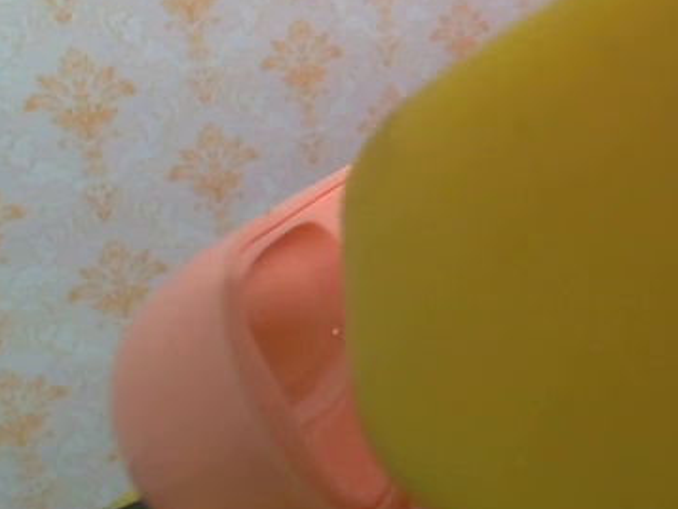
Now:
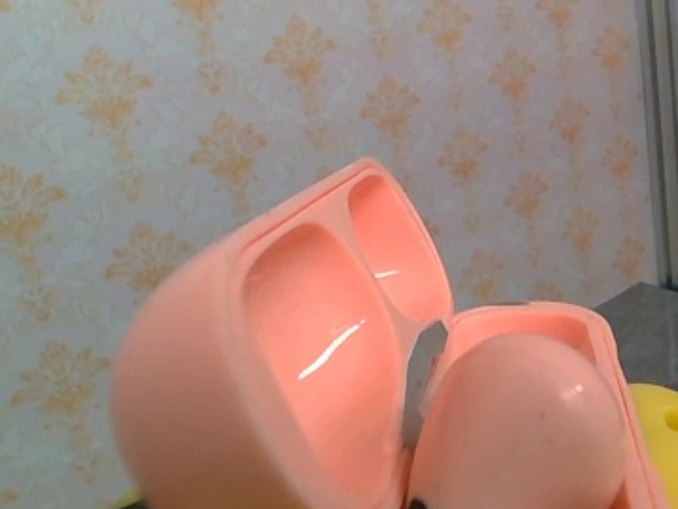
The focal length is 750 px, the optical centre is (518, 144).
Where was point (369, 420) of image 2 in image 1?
moved
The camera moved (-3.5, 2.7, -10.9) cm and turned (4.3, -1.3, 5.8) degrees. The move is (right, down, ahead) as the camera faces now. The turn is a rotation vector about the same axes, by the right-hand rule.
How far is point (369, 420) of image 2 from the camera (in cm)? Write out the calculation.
In image 1: it moved, so can't triangulate
Estimated depth ≈ 6.5 cm
